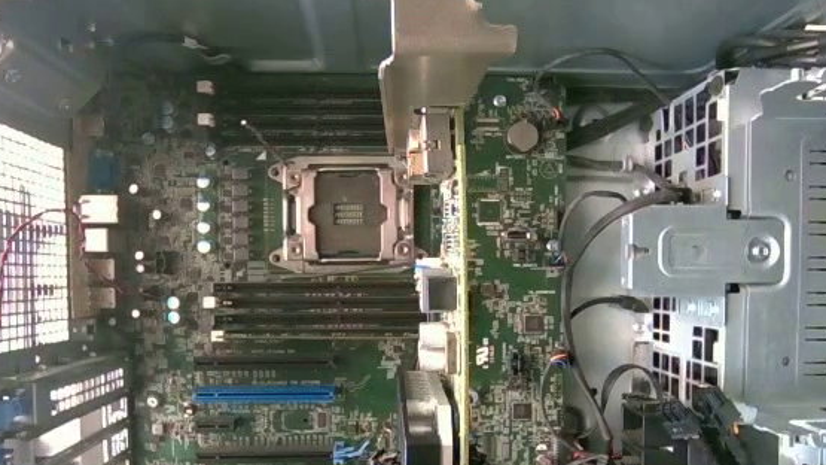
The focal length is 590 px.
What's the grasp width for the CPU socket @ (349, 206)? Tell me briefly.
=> Measured across, the CPU socket @ (349, 206) comes to 8.2 centimeters.
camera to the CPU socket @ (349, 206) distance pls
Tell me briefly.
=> The CPU socket @ (349, 206) sits 37.9 centimeters from the camera.
